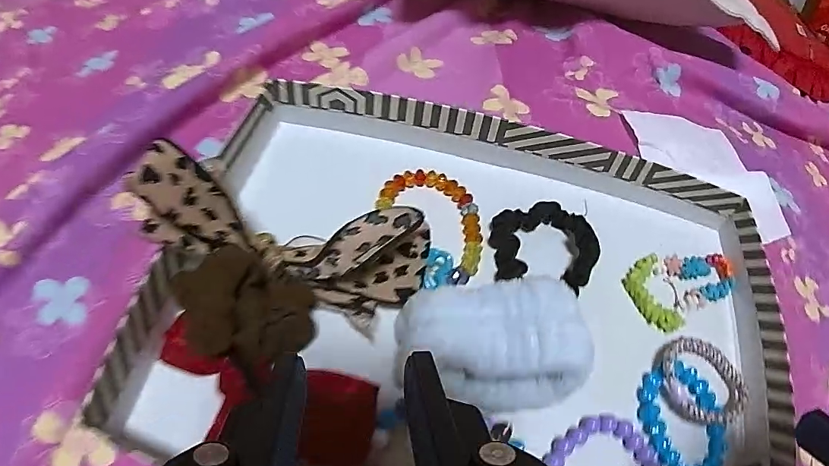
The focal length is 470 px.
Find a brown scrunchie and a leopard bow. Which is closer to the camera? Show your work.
Brown scrunchie: at (249, 313), depth ≈ 19.0 cm
Leopard bow: at (371, 262), depth ≈ 21.0 cm
Comparison: 19.0 < 21.0
Answer: brown scrunchie
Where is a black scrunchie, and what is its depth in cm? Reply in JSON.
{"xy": [502, 234], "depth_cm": 24.6}
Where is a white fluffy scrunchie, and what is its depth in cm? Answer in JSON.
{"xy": [506, 344], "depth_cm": 17.8}
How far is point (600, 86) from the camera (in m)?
0.345
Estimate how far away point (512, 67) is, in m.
0.353
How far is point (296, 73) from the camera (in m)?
0.341
